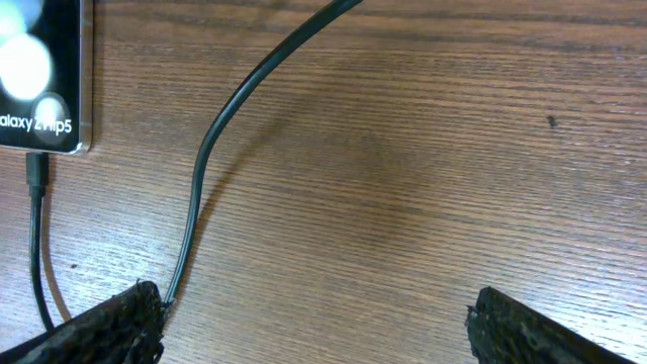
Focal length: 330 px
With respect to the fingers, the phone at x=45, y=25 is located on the left.
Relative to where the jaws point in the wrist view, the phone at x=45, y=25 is 7.4 cm up.
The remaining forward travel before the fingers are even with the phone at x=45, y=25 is 12.1 cm.
